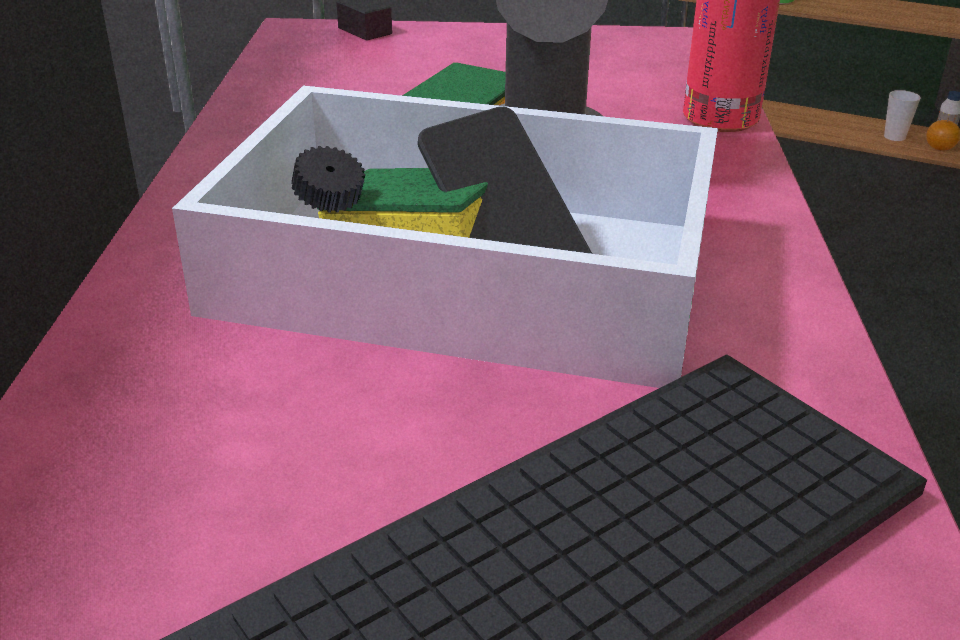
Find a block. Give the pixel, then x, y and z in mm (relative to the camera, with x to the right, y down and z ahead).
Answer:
(364,18), at (-118, -307, 1057)

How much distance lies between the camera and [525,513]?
478 mm

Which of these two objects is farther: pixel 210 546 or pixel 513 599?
pixel 210 546

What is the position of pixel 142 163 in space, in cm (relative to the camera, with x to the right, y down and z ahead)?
(-77.5, -35.9, 238.3)

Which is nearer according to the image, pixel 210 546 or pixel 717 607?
pixel 717 607

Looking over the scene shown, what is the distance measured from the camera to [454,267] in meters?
0.576

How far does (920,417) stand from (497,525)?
1.353 meters

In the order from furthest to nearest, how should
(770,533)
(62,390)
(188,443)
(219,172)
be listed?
(219,172) → (62,390) → (188,443) → (770,533)

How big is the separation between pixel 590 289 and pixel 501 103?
355 mm

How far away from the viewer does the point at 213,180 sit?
0.632 meters

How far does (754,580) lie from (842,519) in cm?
6.2

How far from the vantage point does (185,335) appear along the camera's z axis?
24.63 inches

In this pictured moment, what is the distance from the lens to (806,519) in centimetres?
47.7

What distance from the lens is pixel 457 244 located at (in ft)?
1.866

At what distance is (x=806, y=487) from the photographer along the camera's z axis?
1.622 ft

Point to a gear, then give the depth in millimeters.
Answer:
(327, 179), 645 millimeters

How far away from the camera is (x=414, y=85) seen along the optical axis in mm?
968

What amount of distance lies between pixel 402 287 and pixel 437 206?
70 millimetres

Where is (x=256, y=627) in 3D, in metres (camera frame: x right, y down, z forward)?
(-0.091, 0.125, 0.423)
